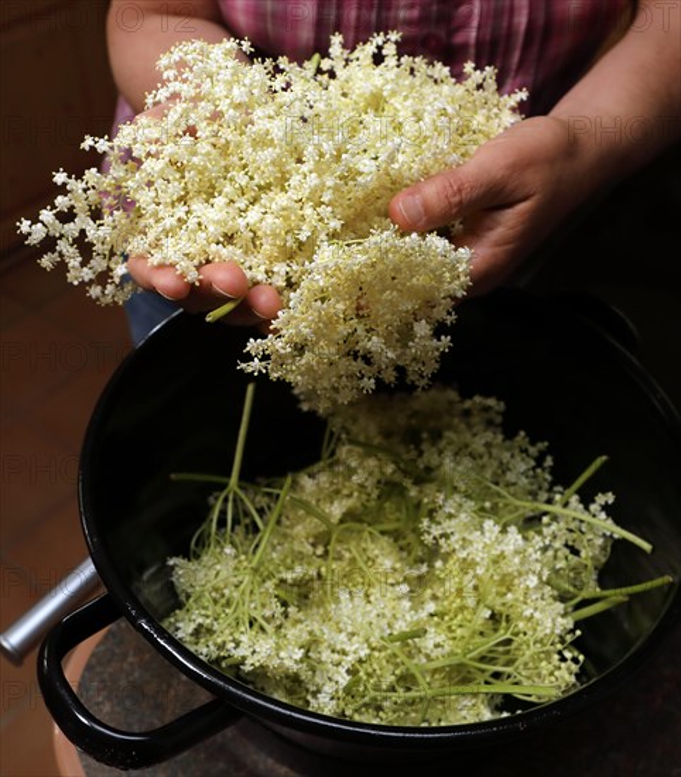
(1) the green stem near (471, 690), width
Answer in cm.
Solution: 0.5 cm
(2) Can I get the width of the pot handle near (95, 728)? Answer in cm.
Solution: 9.1 cm
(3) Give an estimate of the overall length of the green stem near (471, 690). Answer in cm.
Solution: 10.8 cm
